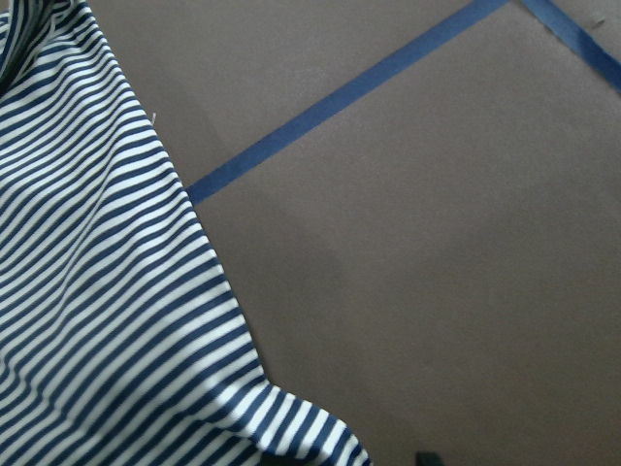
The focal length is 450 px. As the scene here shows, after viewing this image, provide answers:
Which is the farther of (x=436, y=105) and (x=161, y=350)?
(x=436, y=105)

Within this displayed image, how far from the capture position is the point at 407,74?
19.9 cm

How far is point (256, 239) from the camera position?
0.620 ft

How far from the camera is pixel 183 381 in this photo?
158 mm

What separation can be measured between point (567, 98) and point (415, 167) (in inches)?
2.61

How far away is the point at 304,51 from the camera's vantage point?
21.4 centimetres

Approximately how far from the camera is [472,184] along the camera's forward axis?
7.00 inches

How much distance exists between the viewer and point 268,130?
204 millimetres

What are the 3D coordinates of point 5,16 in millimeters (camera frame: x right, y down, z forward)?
(-166, -117, 242)

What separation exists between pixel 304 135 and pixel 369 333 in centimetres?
9.0

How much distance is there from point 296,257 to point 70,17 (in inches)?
6.68

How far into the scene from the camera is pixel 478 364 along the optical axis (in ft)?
0.519

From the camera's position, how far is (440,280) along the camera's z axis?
0.169 m

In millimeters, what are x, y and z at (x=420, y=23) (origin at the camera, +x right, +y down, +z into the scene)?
(50, -95, 205)

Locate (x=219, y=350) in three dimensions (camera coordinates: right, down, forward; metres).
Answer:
(-0.034, 0.044, 0.164)

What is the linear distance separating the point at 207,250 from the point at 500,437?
12.4 cm

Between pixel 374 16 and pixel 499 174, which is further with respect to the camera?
pixel 374 16

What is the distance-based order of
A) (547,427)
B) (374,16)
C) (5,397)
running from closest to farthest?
(547,427), (5,397), (374,16)

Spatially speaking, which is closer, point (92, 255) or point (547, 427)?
point (547, 427)

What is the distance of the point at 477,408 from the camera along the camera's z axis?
0.154m

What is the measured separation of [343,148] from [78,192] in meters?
0.117

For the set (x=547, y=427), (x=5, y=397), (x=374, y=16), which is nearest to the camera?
(x=547, y=427)

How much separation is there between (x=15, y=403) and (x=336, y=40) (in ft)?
0.670
